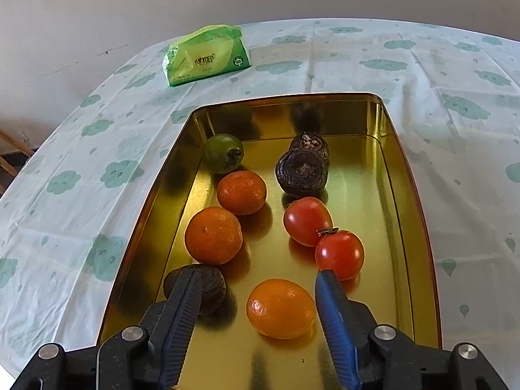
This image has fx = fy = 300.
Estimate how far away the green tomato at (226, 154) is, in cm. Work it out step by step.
Real size ≈ 3.6 cm
Edge pixels: (203, 154), (244, 154)
Size in the image = 244 - 203 = 41 px
Depth = focal length × real size / size in the image = 300 × 3.6 / 41 = 26.3 cm
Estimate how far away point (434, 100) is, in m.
0.293
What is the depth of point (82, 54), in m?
0.981
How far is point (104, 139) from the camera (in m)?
0.378
